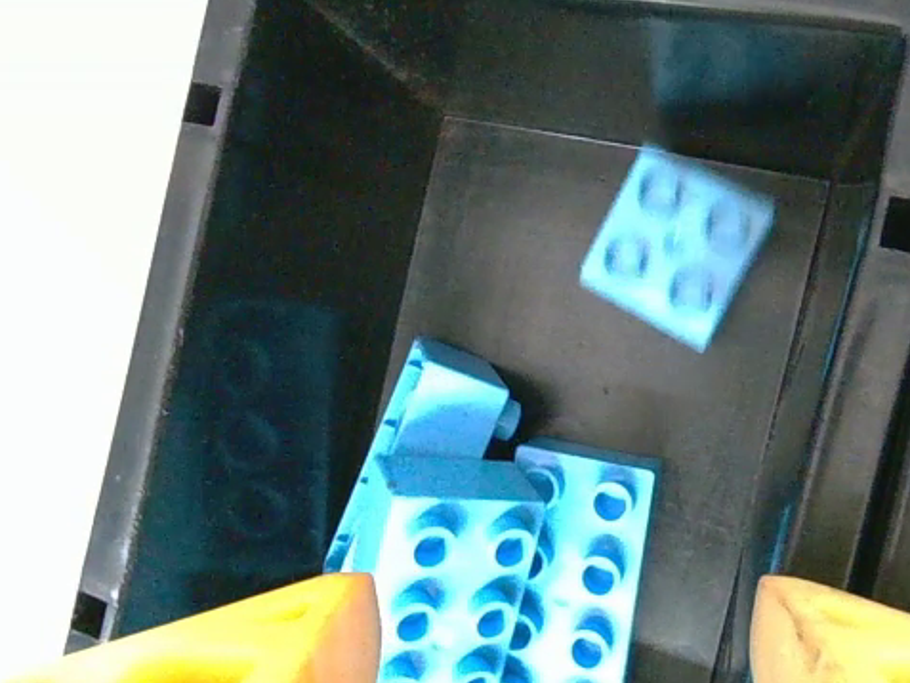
**Based on the wrist camera, what up or down move of the end effector aligns it with the light blue brick located at column 676, row 245?**
0.8 in up

**Give the along-axis distance from the fingertip plane to the light blue brick located at column 676, row 245.**
3.2 in

**To get my fingers lined up with the light blue brick located at column 676, row 245, which way and how far do I move sideways?**
0.9 in to the right

